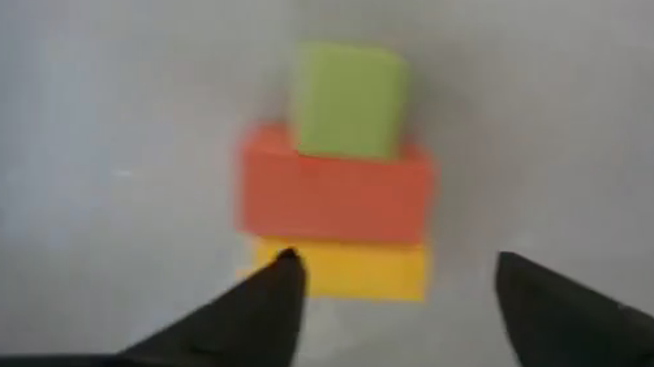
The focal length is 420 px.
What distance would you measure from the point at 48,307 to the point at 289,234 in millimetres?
122

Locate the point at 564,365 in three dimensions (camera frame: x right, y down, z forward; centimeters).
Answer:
(4.3, 3.3, 7.1)

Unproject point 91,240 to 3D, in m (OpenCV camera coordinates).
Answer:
(-0.090, 0.022, 0.169)

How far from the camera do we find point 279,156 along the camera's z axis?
120mm

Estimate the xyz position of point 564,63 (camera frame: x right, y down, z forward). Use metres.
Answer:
(0.085, -0.043, 0.144)

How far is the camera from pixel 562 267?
0.595 ft

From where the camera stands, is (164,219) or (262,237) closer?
(262,237)

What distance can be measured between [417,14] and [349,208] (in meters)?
0.068

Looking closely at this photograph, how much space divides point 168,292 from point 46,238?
4.9 centimetres

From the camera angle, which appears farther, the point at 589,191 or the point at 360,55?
the point at 589,191

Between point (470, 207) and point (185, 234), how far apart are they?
114 mm

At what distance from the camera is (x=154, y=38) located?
14.0 cm

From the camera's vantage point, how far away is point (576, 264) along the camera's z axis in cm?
18.1

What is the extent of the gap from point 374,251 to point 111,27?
10.8 centimetres

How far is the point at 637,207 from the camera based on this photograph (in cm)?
17.0

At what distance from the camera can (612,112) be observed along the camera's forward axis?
15.2cm

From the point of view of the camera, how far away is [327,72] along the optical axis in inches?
4.43

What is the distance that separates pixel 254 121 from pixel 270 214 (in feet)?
0.135

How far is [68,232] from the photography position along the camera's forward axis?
0.550ft

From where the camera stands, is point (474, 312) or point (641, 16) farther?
point (474, 312)

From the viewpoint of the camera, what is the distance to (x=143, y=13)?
137 millimetres
